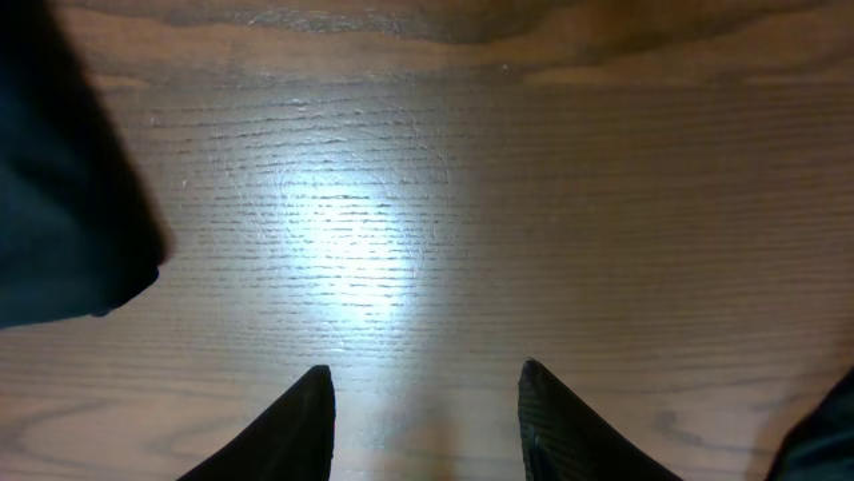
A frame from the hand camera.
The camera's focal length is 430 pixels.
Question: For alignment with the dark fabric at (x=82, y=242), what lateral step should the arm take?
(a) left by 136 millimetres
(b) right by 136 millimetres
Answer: a

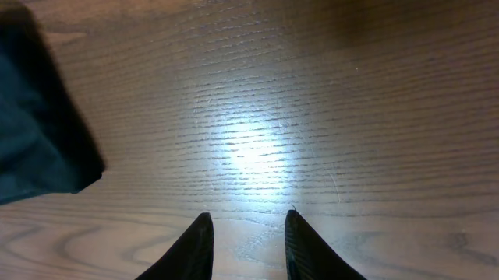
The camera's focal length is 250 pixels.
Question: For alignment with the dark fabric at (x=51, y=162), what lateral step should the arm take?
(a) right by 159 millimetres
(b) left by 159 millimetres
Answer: b

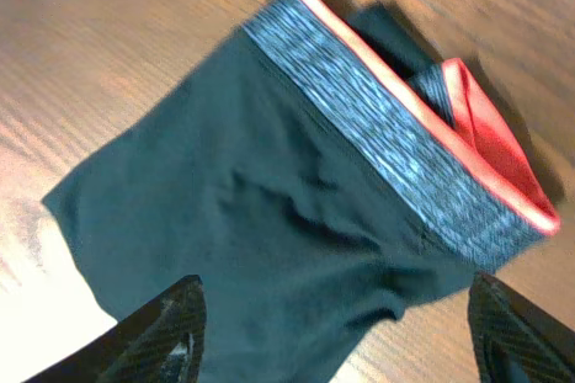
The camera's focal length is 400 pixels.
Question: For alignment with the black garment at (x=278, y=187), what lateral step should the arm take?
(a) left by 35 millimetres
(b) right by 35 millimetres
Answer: a

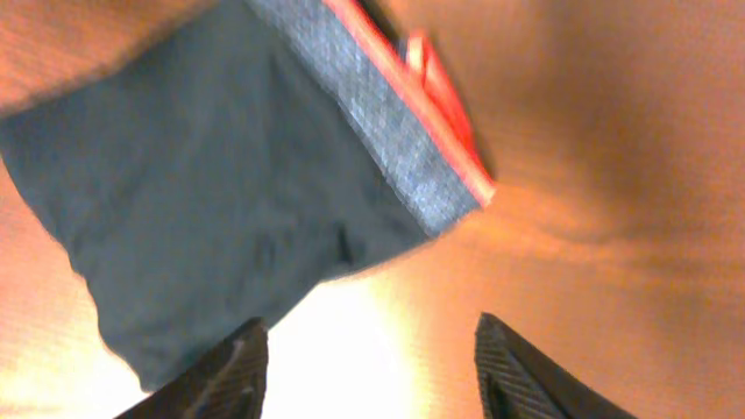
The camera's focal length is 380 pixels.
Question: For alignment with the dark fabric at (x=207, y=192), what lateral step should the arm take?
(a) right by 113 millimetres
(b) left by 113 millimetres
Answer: b

